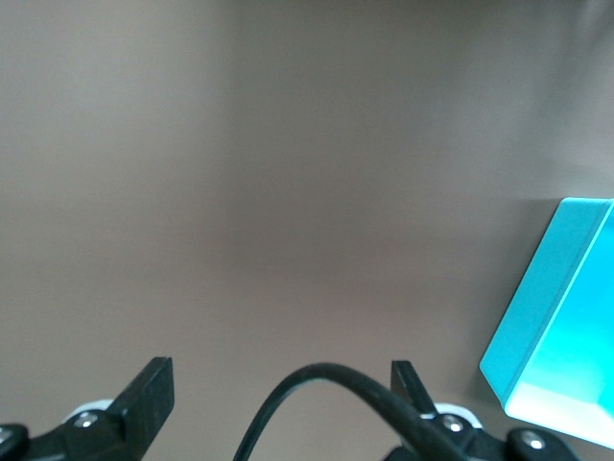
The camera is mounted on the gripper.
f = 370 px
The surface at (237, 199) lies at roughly 521 millimeters from the camera.
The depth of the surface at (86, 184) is 517 millimeters.
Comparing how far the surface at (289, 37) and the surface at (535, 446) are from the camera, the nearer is the surface at (535, 446).
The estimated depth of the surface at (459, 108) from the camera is 497 millimeters.
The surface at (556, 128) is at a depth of 504 millimeters.
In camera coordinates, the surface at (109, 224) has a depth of 529 millimeters.
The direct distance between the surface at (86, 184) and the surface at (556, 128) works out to 656 millimeters.
